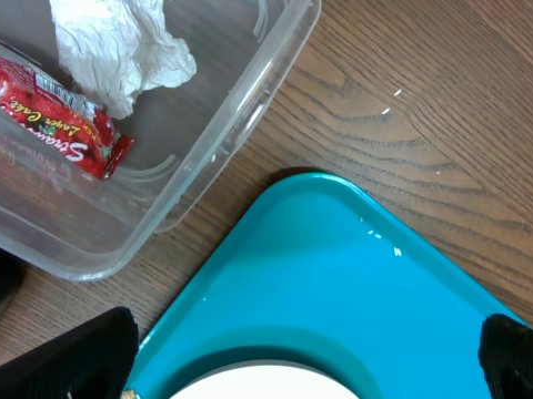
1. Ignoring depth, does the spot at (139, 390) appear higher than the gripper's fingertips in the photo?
nope
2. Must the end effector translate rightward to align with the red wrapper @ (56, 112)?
nope
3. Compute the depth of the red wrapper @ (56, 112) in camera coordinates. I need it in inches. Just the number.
7.5
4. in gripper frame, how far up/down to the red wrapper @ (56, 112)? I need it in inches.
1.2 up
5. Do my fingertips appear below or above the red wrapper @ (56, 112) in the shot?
below
